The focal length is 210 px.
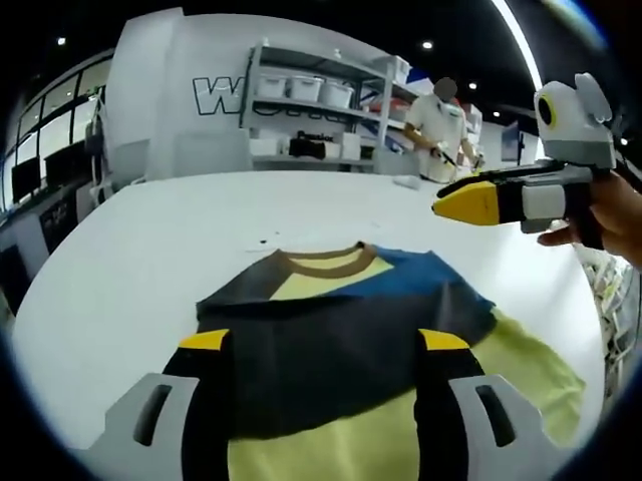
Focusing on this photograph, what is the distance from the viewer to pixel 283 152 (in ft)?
6.112

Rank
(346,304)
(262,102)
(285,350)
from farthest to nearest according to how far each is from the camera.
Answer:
(262,102) > (346,304) > (285,350)

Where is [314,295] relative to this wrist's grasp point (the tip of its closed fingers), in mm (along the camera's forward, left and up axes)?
(86, 9, -5)

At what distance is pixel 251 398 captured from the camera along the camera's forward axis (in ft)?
0.335

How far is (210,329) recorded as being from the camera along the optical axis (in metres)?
0.140

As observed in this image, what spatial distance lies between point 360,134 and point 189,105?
2.268 meters

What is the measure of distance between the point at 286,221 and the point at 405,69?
9.784 feet

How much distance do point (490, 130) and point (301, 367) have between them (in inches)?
236.02

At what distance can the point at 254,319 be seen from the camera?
0.532 ft

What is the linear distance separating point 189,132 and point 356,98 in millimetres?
2435

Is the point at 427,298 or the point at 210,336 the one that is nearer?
the point at 210,336

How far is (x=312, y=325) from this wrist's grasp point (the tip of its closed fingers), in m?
0.052

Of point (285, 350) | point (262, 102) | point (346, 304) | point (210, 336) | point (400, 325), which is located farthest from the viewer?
point (262, 102)

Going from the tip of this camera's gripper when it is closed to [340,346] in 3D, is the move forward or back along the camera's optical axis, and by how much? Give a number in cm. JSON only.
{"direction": "forward", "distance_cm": 3.0}

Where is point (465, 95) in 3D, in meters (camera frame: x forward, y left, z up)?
(3.268, -3.248, 3.358)

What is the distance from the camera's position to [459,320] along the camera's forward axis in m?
0.181

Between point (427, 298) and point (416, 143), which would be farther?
point (416, 143)

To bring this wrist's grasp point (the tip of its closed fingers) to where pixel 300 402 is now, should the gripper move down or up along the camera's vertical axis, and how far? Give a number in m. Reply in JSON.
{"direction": "down", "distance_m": 0.054}

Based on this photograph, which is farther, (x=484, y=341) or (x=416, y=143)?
(x=416, y=143)

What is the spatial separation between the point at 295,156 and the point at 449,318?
75.18 inches

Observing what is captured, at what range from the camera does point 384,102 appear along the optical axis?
1.997m

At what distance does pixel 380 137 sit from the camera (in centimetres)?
218.3

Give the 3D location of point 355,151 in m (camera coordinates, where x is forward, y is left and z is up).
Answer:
(2.249, -0.335, 1.000)

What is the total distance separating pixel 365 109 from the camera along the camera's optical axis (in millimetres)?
2123

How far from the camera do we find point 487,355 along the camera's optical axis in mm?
144

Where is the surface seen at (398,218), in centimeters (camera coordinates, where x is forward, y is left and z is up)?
(46.8, -16.7, 4.9)

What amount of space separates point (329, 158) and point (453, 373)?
2165 mm
